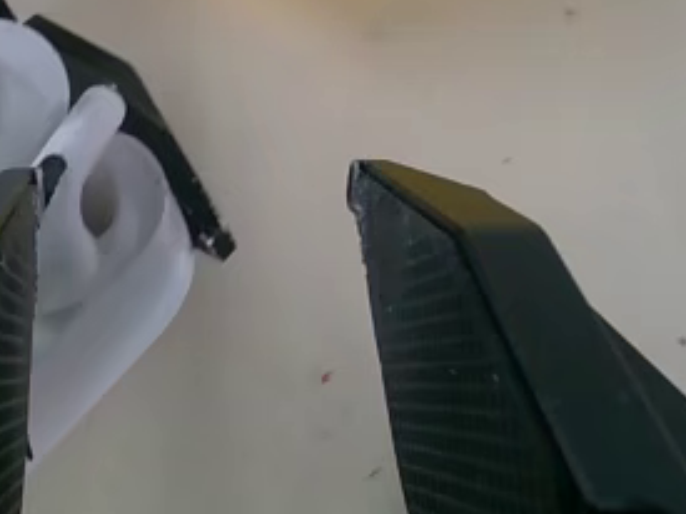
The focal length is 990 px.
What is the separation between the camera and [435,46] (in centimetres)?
32.9

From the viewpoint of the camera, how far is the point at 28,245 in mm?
88

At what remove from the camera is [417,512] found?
3.51 inches

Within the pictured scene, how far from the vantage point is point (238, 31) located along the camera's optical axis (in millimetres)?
330

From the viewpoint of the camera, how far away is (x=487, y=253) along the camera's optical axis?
7.8 cm

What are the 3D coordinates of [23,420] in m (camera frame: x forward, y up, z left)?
(0.078, -0.013, 0.025)

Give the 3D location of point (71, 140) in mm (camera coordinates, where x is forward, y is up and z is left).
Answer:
(130, 16, 37)

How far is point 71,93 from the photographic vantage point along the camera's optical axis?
13.4 centimetres

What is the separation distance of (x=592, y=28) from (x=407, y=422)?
26.9cm

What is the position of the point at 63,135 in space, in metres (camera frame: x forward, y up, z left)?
(0.130, 0.016, 0.038)

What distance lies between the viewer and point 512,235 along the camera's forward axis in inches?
3.17

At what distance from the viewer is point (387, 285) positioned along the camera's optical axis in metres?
0.097

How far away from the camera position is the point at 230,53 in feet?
1.069
